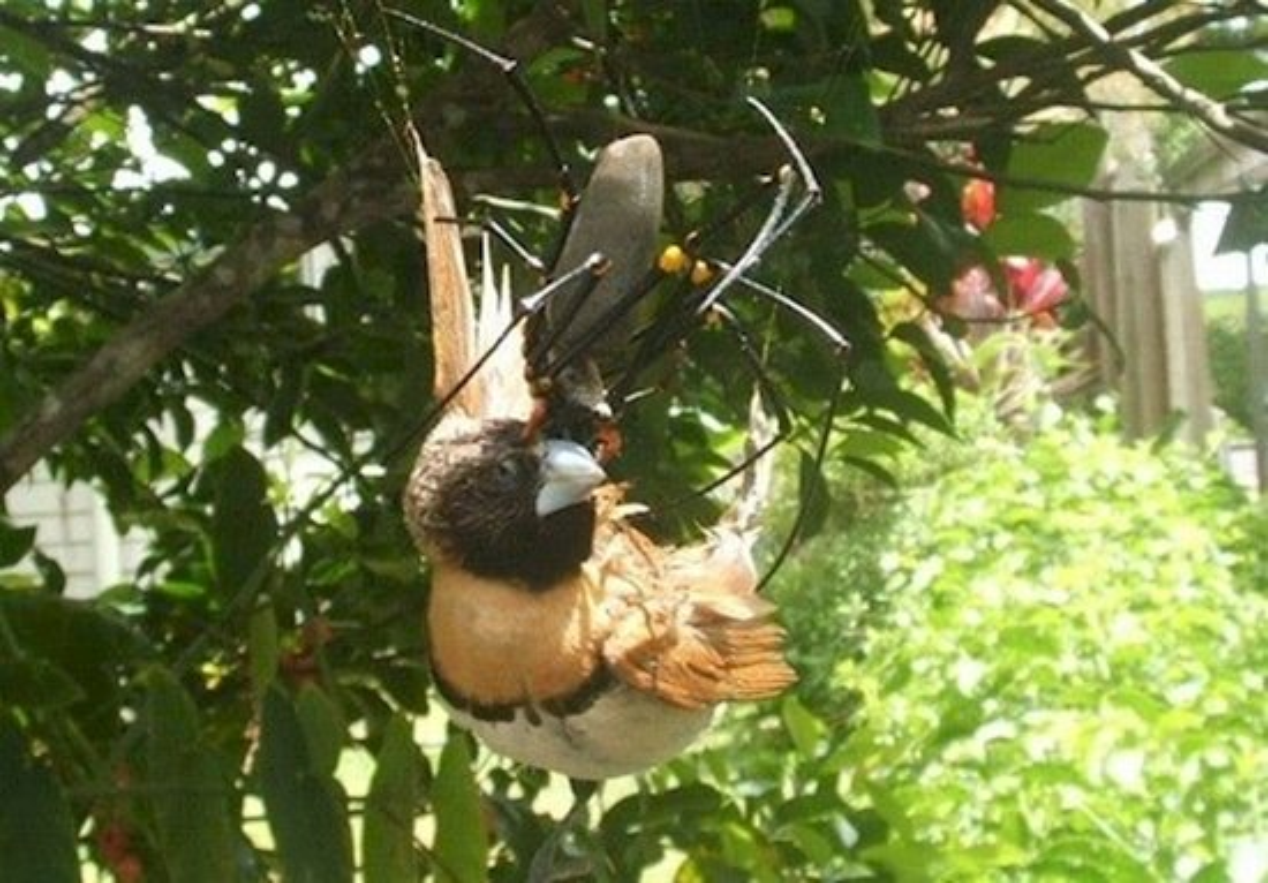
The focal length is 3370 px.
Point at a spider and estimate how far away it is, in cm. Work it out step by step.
Pixel: (642, 273)
Endpoints: (397, 10), (817, 466)
Apparent size = √((817 − 397)² + (466 − 10)²) = 620 px
Physical size ≈ 11.4 cm
Depth = focal length × physical size ÷ apparent size = 3370 × 11.4 ÷ 620 = 62.0 cm
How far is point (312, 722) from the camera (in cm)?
73.3
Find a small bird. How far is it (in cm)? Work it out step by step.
Pixel: (565, 547)
Endpoints: (423, 160), (644, 768)
Apparent size = √((644 − 423)² + (768 − 160)²) = 647 px
Physical size ≈ 11.8 cm
Depth = focal length × physical size ÷ apparent size = 3370 × 11.8 ÷ 647 = 61.5 cm
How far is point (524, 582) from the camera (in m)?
0.603
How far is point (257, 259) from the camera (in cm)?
83.3
